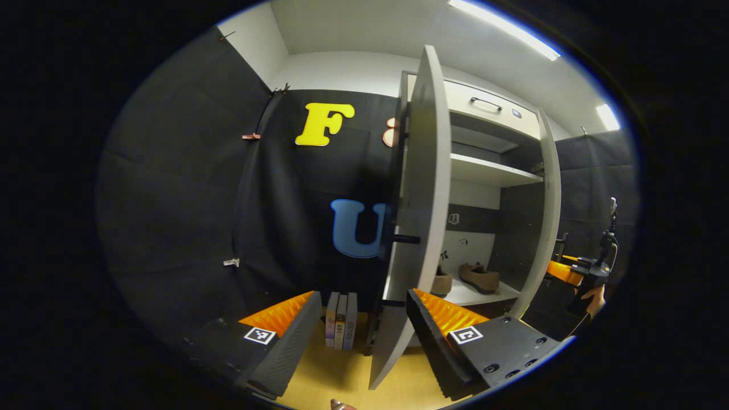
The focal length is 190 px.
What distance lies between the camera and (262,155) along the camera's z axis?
2.723ft

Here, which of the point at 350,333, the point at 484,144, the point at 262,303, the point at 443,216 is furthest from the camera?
the point at 262,303

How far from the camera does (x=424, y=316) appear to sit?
91 millimetres

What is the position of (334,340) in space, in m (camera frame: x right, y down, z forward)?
(-0.107, 0.543, 0.491)

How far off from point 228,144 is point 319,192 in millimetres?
555

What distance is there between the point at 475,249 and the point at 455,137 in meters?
0.55

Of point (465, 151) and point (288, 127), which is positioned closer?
point (465, 151)

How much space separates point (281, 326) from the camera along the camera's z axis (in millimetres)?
80

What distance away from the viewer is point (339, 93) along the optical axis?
958 mm

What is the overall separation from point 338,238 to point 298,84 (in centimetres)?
119.3

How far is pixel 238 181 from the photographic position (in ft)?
2.42

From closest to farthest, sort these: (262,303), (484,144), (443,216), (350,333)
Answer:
(443,216) → (350,333) → (484,144) → (262,303)

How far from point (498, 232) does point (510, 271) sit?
0.714 feet

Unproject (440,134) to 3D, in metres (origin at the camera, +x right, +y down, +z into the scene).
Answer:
(0.079, -0.087, 0.162)

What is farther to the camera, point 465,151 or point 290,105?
point 290,105

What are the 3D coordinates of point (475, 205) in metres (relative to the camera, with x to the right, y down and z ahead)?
(0.469, -0.013, 0.667)

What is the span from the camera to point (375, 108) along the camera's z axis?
992 millimetres

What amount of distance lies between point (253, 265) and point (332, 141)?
897 mm

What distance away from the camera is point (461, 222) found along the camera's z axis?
2.209 ft

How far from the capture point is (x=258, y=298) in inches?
32.39

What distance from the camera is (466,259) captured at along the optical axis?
67.1cm

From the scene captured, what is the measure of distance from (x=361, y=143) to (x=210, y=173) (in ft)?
2.59

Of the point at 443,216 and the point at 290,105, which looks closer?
the point at 443,216
